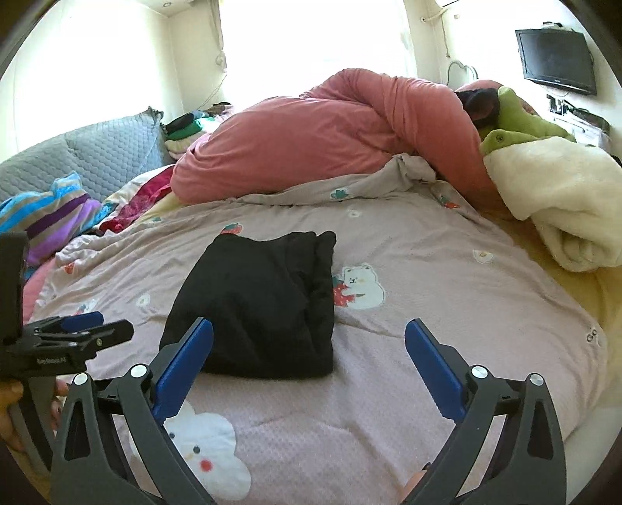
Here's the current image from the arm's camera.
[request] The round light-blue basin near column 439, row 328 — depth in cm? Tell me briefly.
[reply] I'd need a view that shows the round light-blue basin, and this one doesn't.
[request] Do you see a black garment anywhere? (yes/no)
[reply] yes
